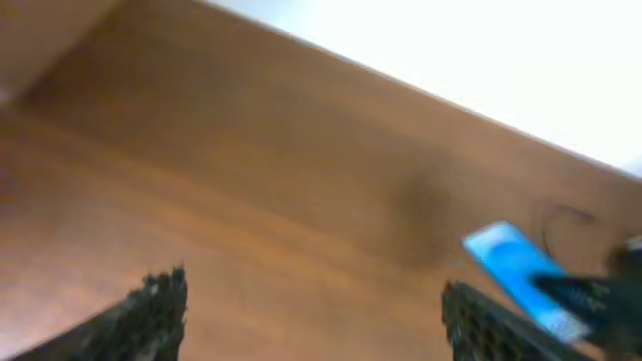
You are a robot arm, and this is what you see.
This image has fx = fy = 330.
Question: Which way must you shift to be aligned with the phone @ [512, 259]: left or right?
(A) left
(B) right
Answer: B

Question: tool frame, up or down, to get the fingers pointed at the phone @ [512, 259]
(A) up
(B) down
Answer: B

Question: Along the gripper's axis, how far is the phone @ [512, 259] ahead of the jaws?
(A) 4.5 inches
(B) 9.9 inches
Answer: B

